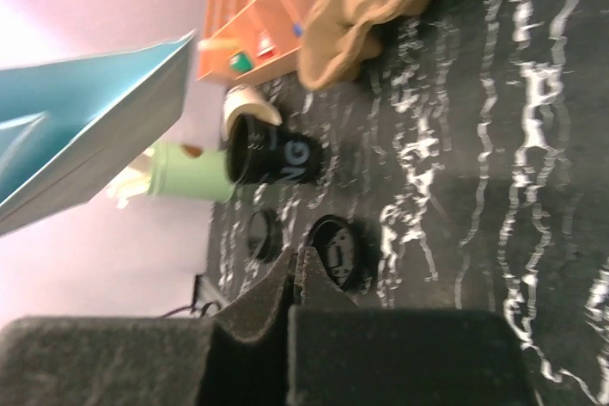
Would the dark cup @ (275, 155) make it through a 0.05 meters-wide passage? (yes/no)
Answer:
no
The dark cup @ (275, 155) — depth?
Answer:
43.1 centimeters
